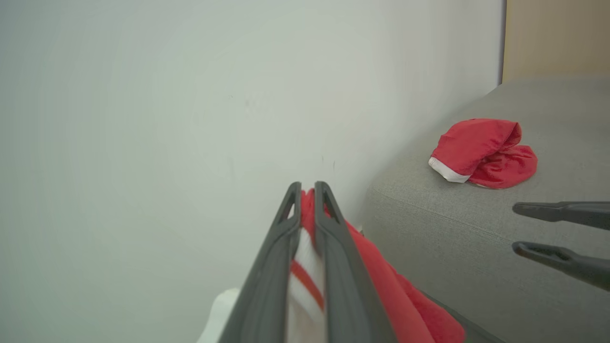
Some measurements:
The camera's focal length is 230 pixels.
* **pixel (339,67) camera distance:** 24 in
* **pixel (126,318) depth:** 18 in
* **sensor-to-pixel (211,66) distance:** 17 in
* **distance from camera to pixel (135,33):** 14 in
